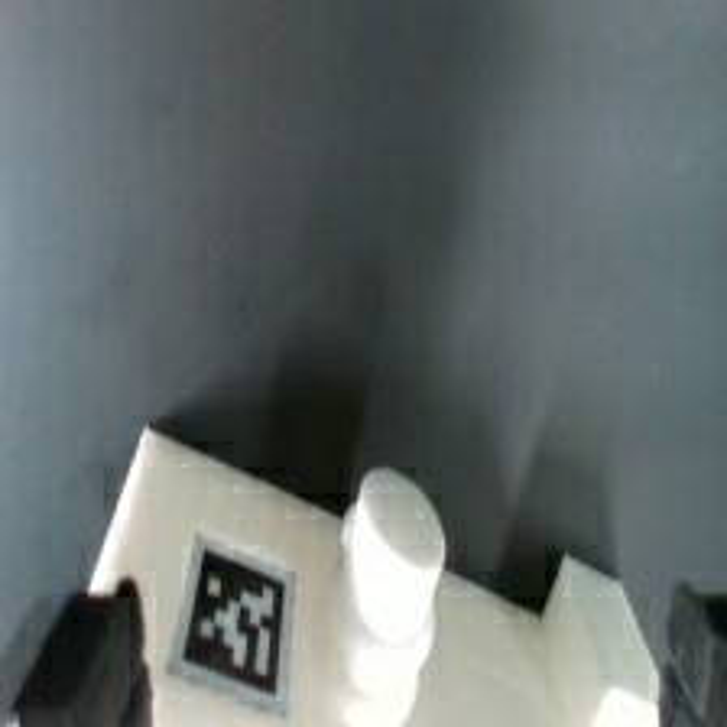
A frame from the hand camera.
Prompt: Distance between the surface at [618, 251] and the surface at [225, 660] please
Response: 110mm.

Prompt: Measure the straight-line distance from the surface at [556, 180] to the surface at [595, 683].
Response: 74mm.

Prompt: Give an estimate of the distance between the surface at [426, 472] and the surface at [397, 98].
Response: 59mm.

